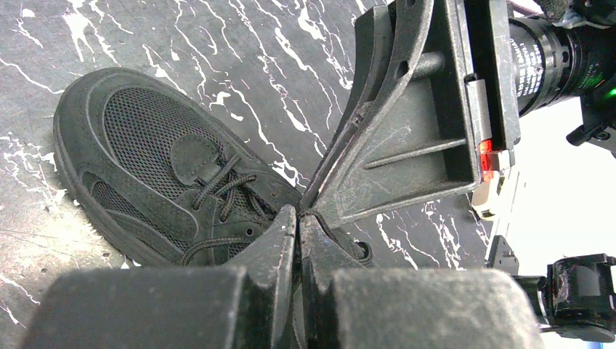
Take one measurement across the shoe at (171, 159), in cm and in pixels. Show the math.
Actual size ≈ 9.6 cm
Edge pixels: (103, 235), (211, 115)
Size in the image = sqrt((211 - 103)^2 + (235 - 115)^2) = 161 px
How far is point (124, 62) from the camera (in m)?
0.228
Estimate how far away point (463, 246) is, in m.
0.441
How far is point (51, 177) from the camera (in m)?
0.186
